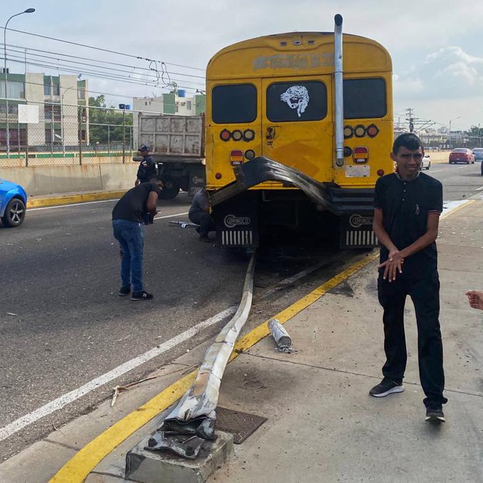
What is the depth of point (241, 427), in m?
4.324
